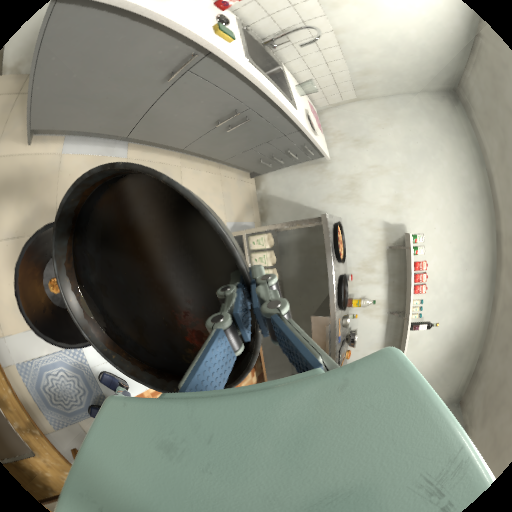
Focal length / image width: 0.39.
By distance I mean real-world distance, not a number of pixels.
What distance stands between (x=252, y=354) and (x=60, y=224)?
0.971 feet

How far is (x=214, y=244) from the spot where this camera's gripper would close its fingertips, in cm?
5.4

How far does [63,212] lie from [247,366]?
11.65 inches

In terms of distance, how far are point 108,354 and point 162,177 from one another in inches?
12.26

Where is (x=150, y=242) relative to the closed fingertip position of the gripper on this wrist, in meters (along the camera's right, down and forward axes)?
(-0.108, -0.042, 0.023)

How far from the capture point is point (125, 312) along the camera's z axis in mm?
233

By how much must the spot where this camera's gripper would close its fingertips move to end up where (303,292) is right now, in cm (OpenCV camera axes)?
(51.2, 36.2, 188.0)

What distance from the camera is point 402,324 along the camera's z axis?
1.48 m

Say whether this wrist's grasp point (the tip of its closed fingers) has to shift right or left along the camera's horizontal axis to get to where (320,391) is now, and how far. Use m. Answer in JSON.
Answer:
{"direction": "right", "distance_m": 0.019}

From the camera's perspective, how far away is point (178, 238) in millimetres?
186

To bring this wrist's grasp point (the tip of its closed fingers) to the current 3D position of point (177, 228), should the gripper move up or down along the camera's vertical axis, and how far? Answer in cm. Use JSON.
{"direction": "up", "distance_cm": 5.4}

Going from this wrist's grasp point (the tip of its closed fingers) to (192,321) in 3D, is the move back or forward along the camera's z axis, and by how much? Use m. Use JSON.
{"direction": "forward", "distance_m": 0.050}

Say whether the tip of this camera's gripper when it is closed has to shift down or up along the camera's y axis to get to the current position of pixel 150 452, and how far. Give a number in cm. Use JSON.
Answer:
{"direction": "down", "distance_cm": 1.7}

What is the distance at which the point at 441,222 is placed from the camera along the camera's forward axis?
1179mm

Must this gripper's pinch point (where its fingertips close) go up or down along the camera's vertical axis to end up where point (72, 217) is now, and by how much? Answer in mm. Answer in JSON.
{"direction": "up", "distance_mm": 80}

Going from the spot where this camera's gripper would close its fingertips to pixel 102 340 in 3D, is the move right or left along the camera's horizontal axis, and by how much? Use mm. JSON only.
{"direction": "left", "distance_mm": 261}

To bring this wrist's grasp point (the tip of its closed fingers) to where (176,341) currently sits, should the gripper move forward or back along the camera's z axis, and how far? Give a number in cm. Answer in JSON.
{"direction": "forward", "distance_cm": 6.7}

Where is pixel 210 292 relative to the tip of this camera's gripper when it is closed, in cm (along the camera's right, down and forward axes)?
(-4.3, 1.1, 3.3)

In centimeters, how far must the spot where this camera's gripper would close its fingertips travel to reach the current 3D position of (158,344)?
18.6

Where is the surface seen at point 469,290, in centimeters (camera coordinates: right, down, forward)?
(198.7, 32.1, 104.2)
